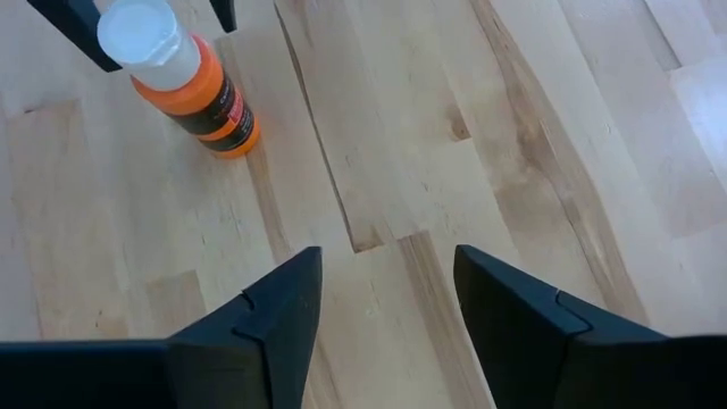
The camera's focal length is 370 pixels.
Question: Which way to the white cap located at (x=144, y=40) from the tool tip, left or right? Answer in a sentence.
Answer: For alignment with the white cap located at (x=144, y=40), the direction of travel is left.

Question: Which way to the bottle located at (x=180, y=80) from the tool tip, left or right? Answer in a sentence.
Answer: For alignment with the bottle located at (x=180, y=80), the direction of travel is left.

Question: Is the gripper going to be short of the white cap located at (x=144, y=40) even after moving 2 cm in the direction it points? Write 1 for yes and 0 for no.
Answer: 1

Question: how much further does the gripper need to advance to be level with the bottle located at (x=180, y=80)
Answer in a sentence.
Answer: The approach depth from the fingertips to the bottle located at (x=180, y=80) is about 4.8 cm.

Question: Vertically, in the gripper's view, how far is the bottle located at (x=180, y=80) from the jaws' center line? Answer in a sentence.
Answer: For the arm to point straight at the bottle located at (x=180, y=80), its up/down shift in the gripper's own frame is 5.0 cm up.

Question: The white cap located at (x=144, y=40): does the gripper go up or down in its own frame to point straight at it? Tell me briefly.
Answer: Move up.

